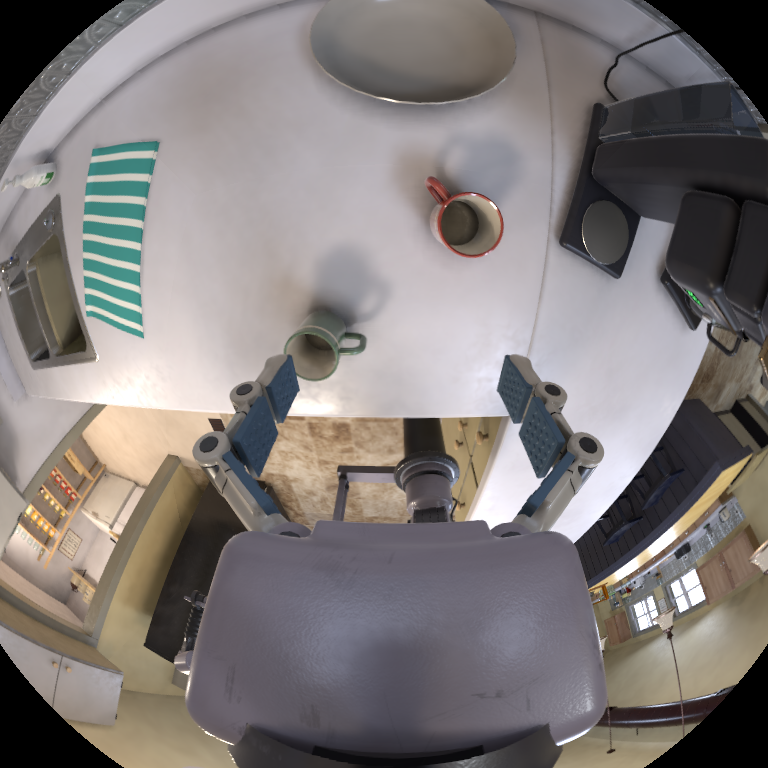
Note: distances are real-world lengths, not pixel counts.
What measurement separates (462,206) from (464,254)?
108mm

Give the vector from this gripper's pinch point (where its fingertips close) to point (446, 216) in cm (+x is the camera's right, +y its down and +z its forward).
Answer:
(8.1, -23.0, 20.0)

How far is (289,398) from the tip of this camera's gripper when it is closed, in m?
0.056

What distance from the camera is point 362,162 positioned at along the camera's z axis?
30.3 cm

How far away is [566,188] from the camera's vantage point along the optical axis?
29.4 centimetres

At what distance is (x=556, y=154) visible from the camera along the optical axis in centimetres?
26.4

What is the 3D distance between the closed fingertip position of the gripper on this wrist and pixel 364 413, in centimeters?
41.8

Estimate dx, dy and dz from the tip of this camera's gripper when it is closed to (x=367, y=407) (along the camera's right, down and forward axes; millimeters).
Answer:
(-39, 52, 402)

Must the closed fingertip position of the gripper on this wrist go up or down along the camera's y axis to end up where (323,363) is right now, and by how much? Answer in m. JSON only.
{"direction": "up", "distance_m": 0.026}

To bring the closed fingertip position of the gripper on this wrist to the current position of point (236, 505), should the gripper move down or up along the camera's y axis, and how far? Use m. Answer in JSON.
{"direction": "down", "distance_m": 0.044}

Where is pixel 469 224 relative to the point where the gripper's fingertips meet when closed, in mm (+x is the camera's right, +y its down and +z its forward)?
(115, -223, 204)

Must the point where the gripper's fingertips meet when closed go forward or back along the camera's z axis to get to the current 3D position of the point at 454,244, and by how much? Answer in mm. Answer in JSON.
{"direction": "forward", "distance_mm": 223}

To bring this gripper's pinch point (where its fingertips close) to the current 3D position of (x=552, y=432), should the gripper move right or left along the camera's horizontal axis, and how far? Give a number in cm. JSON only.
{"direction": "right", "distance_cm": 5.3}

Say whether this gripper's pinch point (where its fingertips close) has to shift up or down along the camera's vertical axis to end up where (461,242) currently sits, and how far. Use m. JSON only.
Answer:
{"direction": "up", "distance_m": 0.199}

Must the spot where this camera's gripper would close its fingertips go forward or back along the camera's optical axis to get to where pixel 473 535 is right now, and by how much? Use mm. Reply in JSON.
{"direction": "back", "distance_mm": 90}

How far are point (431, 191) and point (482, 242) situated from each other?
0.096m

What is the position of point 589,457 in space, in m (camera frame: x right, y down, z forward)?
(0.069, 0.025, 0.074)

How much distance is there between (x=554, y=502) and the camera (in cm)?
6.7

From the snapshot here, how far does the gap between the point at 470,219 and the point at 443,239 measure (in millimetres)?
106

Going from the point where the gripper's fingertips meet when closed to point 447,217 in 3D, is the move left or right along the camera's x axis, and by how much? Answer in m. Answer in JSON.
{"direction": "right", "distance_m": 0.082}
